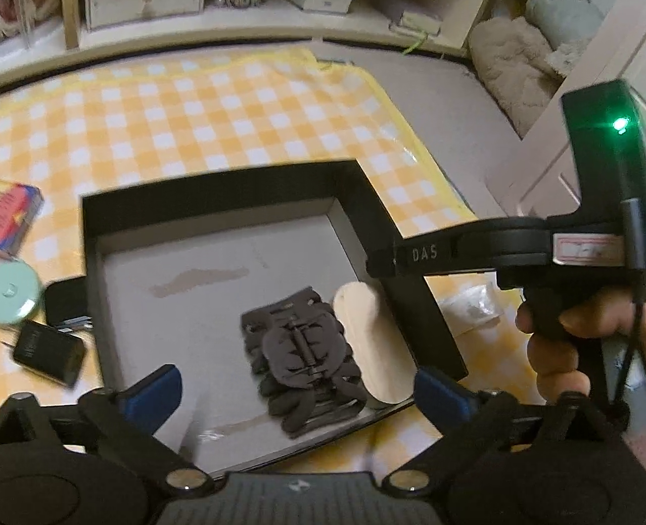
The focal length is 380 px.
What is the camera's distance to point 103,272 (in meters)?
0.234

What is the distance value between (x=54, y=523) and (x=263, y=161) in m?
0.324

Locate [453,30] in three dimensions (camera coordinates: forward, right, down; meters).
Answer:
(0.633, 0.274, -0.474)

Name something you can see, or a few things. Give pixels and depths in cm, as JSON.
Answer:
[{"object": "box", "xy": [218, 195], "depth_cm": 24.6}]

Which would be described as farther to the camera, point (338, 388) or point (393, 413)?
point (393, 413)

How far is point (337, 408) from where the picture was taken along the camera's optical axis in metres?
0.216

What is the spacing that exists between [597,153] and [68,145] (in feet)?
1.185

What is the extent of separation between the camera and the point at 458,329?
0.293m

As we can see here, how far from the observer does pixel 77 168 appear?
10.25 inches

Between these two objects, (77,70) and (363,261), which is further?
(77,70)

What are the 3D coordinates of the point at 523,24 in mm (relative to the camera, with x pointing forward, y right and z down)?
(530, 383, -448)

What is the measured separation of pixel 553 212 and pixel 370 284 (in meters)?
0.284

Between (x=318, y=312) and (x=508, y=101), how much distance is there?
1.890 ft

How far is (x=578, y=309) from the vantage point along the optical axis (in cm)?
12.3

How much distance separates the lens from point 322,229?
1.024ft

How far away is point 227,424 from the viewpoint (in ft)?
0.696

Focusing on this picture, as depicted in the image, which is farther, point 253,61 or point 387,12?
point 387,12

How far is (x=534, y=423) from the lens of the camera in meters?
0.080
